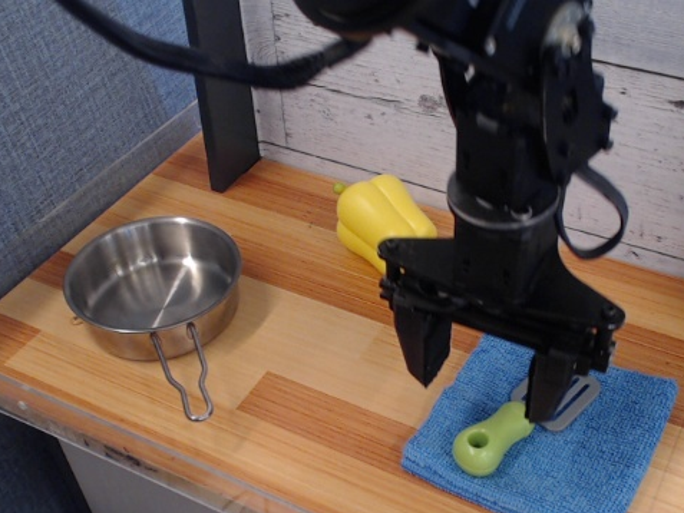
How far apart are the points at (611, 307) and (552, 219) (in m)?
0.041
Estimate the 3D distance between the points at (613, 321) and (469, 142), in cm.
8.9
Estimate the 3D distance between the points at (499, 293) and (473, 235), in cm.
2.7
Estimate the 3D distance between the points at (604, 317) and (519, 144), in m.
0.084
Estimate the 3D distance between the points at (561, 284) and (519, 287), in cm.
2.3
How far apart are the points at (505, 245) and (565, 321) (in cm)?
4.0
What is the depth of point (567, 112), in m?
0.288
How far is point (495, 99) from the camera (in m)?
0.288
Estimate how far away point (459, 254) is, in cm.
32.8
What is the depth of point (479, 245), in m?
0.320
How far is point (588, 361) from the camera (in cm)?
34.4
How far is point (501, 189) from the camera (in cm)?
29.5
